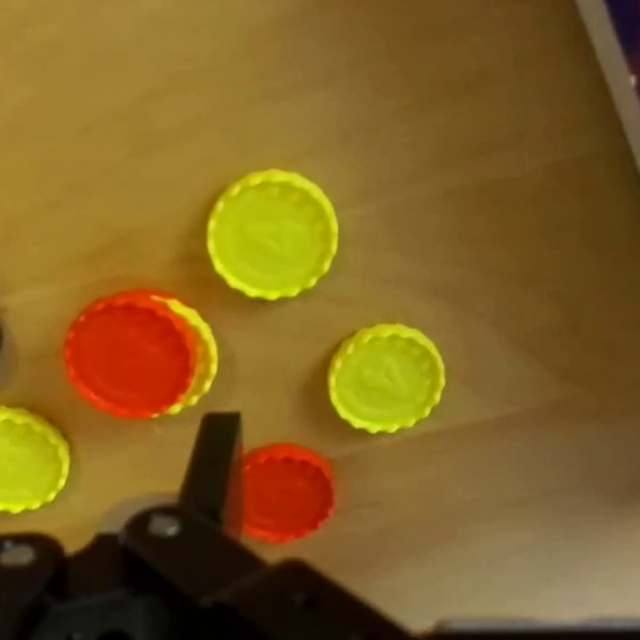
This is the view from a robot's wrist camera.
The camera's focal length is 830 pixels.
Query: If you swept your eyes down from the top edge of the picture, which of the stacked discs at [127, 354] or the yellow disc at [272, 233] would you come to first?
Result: The yellow disc
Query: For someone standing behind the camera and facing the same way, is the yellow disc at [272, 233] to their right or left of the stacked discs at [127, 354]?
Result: Right
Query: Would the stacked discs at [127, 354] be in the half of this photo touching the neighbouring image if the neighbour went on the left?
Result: Yes
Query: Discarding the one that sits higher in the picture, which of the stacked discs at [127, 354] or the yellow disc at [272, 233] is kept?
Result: The stacked discs
